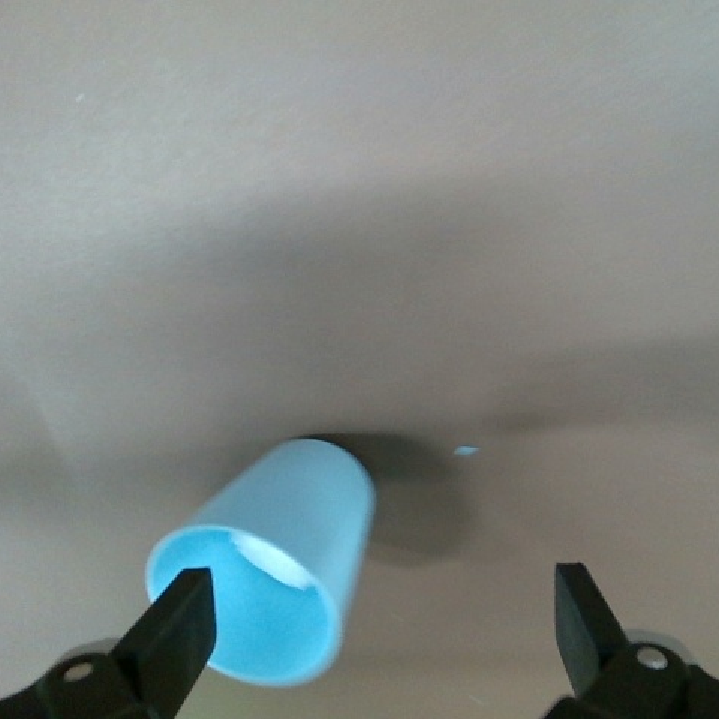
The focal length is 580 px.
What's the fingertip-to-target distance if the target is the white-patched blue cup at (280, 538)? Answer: Approx. 4.8 cm
